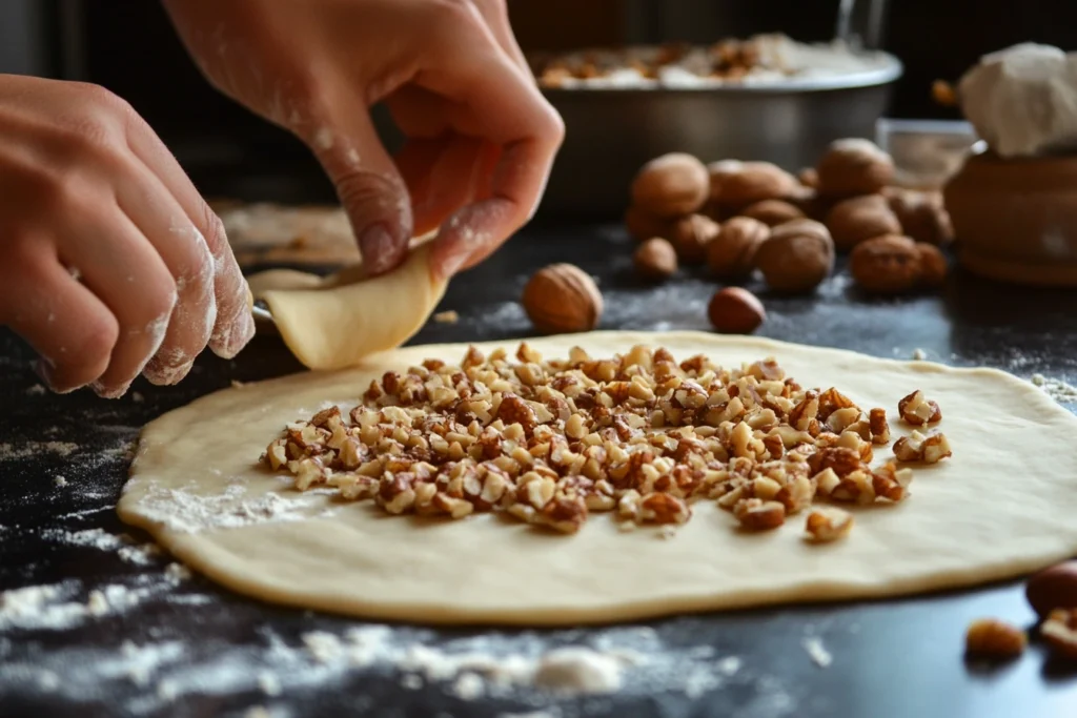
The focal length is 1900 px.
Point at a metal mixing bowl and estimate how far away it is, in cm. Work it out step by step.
Pixel: (703, 129)
Edges: (556, 159), (890, 90)
Size in pixels = sqrt((890 - 556)^2 + (159 - 90)^2) = 341 px
Real size: about 21.3 cm
Depth = focal length * real size / size in pixels = 1900 * 21.3 / 341 = 118.7 cm
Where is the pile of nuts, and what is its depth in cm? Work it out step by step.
Pixel: (601, 440)
Edges: (272, 440), (946, 451)
Size in pixels = sqrt((946 - 272)^2 + (451 - 440)^2) = 674 px
Real size: about 27.6 cm
Depth = focal length * real size / size in pixels = 1900 * 27.6 / 674 = 77.8 cm
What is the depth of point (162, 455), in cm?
79.1
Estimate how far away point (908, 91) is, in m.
1.488
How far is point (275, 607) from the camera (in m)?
0.689
